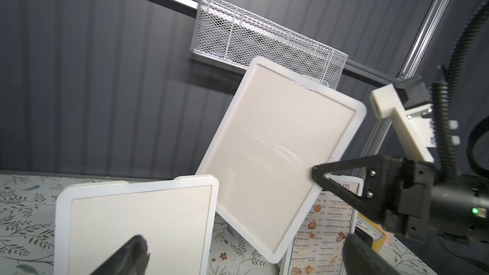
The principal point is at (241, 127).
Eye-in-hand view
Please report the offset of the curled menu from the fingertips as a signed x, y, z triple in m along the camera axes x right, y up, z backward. (0.175, -0.132, -0.320)
